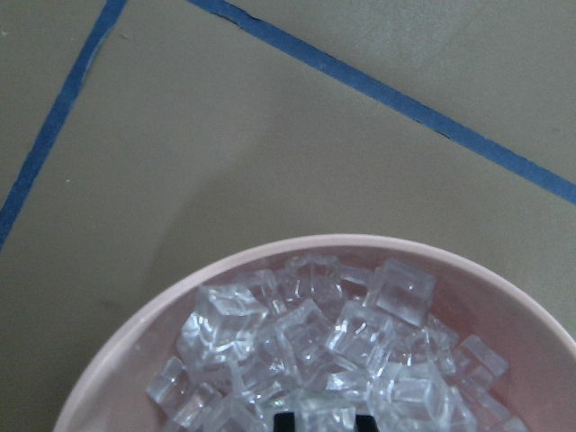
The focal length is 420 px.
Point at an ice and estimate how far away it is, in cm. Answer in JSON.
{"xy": [400, 290], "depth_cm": 17.3}
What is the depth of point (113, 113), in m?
0.227
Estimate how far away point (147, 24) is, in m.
0.226
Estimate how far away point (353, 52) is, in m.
0.230
